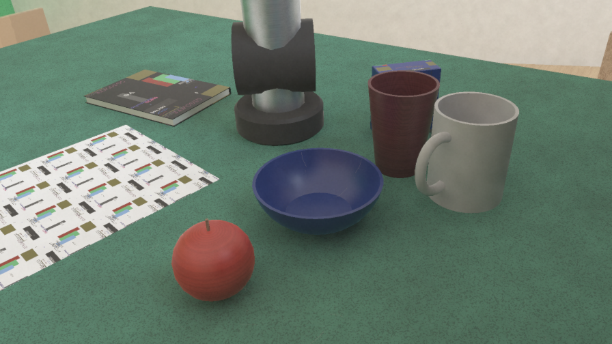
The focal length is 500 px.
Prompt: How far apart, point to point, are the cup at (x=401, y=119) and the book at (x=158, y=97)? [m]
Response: 0.391 m

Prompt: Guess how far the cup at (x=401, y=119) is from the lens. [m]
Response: 0.496 m

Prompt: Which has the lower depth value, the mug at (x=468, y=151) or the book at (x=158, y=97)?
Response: the mug

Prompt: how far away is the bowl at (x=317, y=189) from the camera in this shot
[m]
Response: 0.517 m

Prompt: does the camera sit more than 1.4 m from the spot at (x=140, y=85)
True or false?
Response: false

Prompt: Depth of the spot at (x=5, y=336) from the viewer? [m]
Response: 0.377 m

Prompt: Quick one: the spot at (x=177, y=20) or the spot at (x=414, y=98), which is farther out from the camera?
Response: the spot at (x=177, y=20)

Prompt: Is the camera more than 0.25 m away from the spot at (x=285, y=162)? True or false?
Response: true

